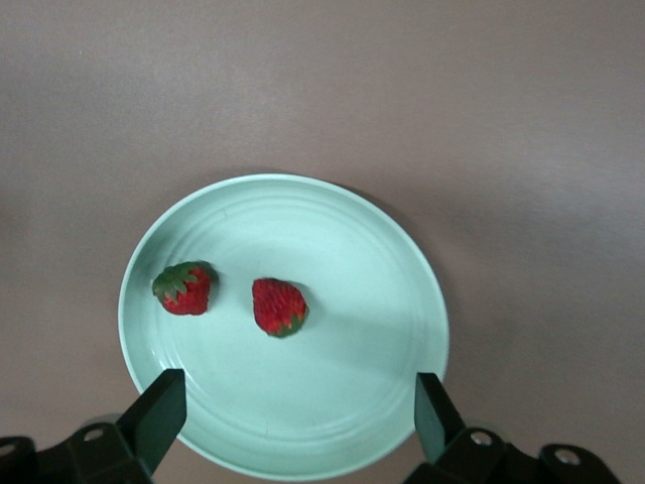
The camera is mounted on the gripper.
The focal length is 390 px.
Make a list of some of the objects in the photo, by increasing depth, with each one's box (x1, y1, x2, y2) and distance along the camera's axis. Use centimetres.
red strawberry: [252, 278, 308, 338]; 22.4 cm
red strawberry: [152, 261, 217, 315]; 22.5 cm
light green plate: [119, 174, 448, 481]; 26.2 cm

